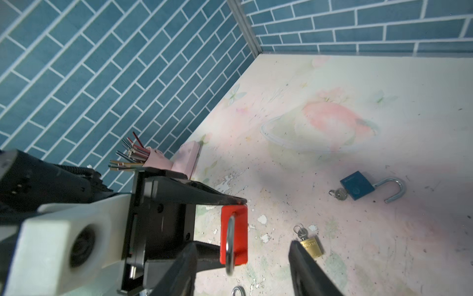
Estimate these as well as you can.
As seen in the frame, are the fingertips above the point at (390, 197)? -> No.
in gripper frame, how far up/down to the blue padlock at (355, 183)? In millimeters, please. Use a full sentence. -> In the tool frame, the vertical correction needed to align with the blue padlock at (355, 183) is 82 millimeters down.
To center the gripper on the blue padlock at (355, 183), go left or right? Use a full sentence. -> To reach the blue padlock at (355, 183), the hand has to go right.
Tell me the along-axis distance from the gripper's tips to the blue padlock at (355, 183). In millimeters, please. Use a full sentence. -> In the gripper's forward direction, the gap from the tips to the blue padlock at (355, 183) measures 172 millimeters.
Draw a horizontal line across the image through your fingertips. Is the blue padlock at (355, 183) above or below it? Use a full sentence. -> The blue padlock at (355, 183) appears above the fingertips in the image.
